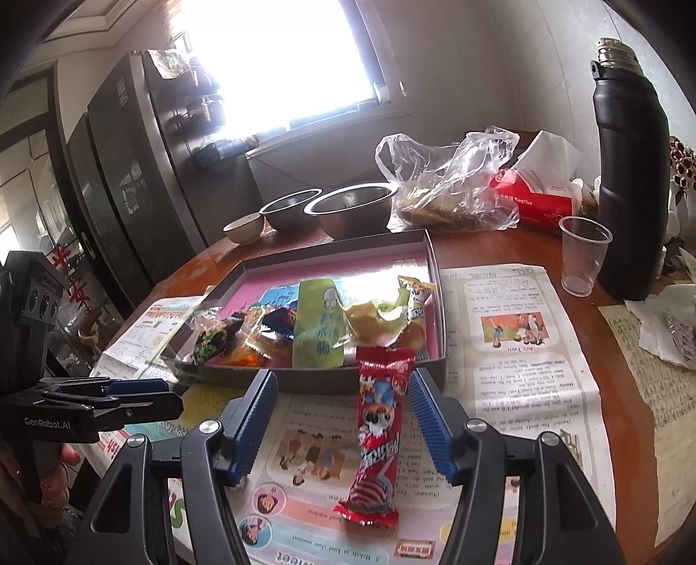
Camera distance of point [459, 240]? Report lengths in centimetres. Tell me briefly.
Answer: 37.8 cm or so.
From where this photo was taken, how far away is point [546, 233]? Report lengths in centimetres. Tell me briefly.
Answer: 33.1 cm.
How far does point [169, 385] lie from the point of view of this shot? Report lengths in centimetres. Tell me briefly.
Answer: It's roughly 26.9 cm from the lens.
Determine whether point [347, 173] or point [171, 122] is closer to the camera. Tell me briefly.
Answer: Point [171, 122] is nearer.
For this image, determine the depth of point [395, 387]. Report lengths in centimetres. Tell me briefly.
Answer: Depth: 15.5 cm.
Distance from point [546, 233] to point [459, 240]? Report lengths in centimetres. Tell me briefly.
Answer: 15.7 cm
